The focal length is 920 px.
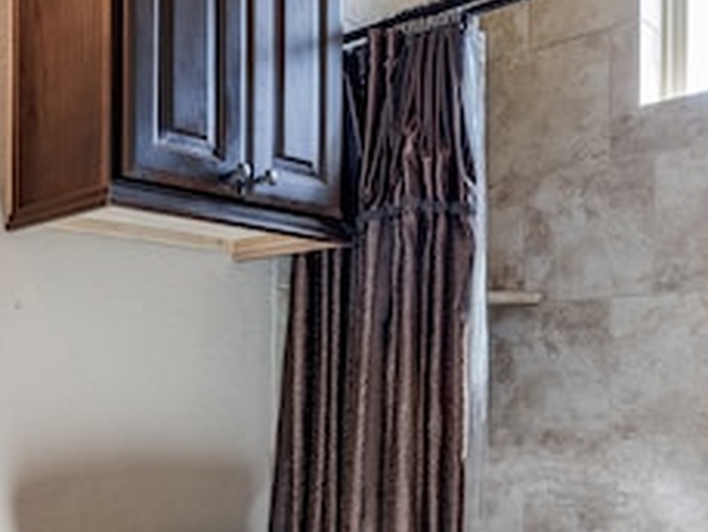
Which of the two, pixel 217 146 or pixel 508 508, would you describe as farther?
pixel 508 508

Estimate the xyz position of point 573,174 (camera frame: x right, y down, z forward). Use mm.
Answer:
(537, -215, 2562)

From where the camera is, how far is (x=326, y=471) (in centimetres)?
195

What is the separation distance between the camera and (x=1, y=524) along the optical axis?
5.09 feet

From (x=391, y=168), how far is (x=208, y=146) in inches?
17.4

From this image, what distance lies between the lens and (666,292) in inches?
93.5

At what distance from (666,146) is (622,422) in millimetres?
664

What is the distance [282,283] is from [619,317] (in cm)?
85

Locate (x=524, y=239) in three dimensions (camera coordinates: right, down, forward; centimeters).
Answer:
(43, -5, 263)

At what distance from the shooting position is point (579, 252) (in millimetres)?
2526

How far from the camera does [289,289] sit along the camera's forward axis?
7.02 ft

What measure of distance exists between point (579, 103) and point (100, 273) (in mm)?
1380

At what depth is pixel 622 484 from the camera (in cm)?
237

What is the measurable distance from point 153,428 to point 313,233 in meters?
0.52

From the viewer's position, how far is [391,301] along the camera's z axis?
6.24ft

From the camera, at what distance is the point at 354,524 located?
1877 mm

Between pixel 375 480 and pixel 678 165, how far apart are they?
1.09 metres

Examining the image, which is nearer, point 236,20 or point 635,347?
point 236,20

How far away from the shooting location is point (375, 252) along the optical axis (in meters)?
1.92

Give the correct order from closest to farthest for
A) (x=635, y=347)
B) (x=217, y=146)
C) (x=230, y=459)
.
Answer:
1. (x=217, y=146)
2. (x=230, y=459)
3. (x=635, y=347)

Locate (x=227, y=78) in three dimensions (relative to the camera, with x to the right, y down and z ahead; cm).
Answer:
(-23, -32, 164)

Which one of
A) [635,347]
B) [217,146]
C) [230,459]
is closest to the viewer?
[217,146]

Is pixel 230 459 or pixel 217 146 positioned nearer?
pixel 217 146
